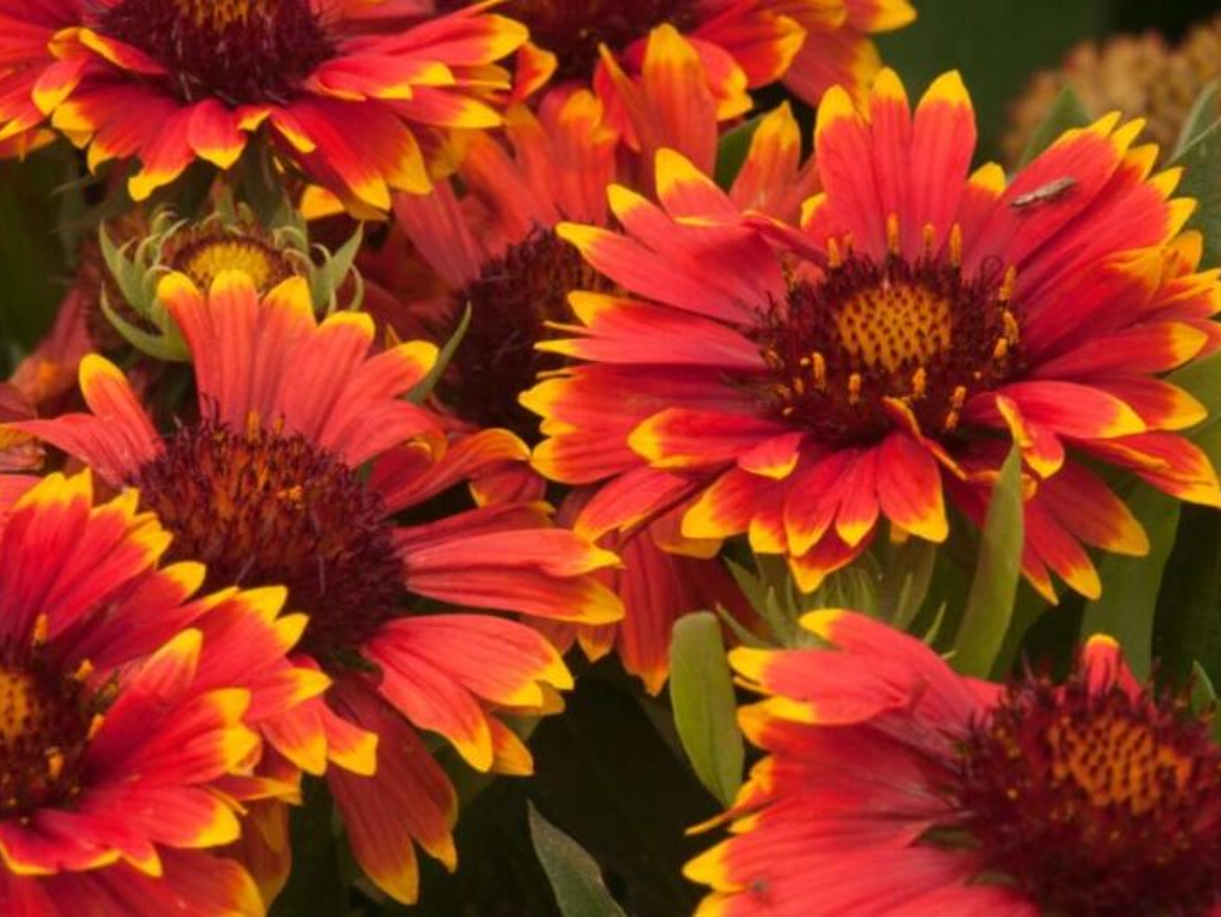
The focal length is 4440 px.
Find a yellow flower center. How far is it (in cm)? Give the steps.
Position in the image: (1115, 763)
Endpoints: (1044, 741), (1187, 782)
Span in the image = sqrt((1187 - 1044)^2 + (782 - 741)^2) = 149 px
Actual span: about 1.5 cm
Distance = focal length * actual span / span in the image = 4440 * 1.5 / 149 = 44.7 cm
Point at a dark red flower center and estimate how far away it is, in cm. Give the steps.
Position in the image: (283, 526)
Endpoints: (166, 442), (397, 615)
Span in the image = sqrt((397 - 166)^2 + (615 - 442)^2) = 289 px
Actual span: about 3.2 cm
Distance = focal length * actual span / span in the image = 4440 * 3.2 / 289 = 49.2 cm
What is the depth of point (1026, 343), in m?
0.498
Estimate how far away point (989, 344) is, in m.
0.495
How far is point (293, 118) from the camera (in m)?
0.536
